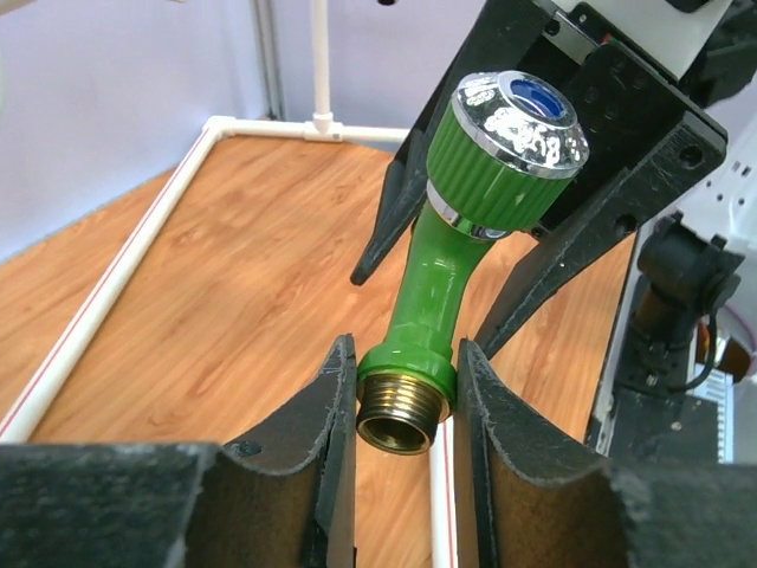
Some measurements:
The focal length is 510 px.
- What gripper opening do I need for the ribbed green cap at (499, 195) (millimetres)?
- 35 mm
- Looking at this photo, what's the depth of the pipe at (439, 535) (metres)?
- 0.392 m
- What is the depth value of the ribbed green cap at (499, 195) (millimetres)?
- 127 mm
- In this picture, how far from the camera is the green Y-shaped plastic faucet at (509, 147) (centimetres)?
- 12.0 cm
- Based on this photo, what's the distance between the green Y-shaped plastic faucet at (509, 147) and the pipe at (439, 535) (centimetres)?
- 35.2 cm
